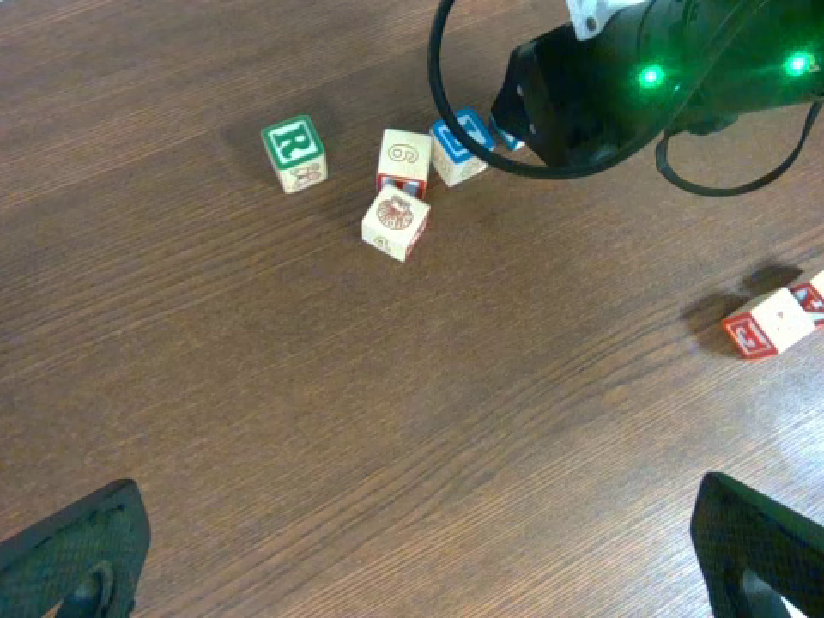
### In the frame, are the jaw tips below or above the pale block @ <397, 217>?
In the frame, the jaw tips are below the pale block @ <397, 217>.

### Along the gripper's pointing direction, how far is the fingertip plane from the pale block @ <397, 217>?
The pale block @ <397, 217> is 24.3 cm ahead.

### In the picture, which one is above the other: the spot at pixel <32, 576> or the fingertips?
The fingertips appear above the spot at pixel <32, 576> in the picture.

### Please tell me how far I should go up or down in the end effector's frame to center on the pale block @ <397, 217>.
Shift 2.2 cm down.

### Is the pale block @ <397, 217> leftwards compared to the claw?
Yes.

